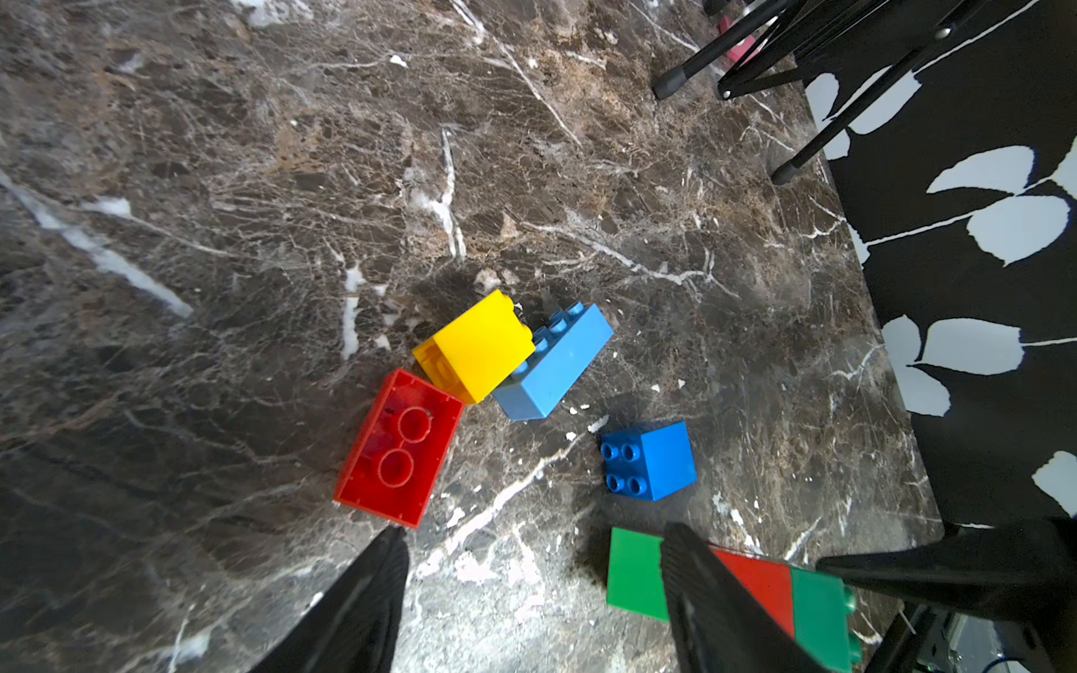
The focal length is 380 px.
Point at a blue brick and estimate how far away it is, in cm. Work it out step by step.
Location: (570, 342)
Edges: (508, 415), (596, 305)
Size in pixels = sqrt((596 - 508)^2 + (415 - 305)^2) = 141 px
Actual size ≈ 7.0 cm
Distance = focal length * actual size / size in pixels = 380 * 7.0 / 141 = 18.9 cm
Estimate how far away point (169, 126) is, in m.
0.145
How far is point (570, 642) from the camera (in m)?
0.187
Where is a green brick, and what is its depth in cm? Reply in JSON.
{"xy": [634, 590], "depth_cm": 17.7}
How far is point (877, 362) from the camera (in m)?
0.501
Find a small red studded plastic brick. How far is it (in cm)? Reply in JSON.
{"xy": [390, 470], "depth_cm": 14.2}
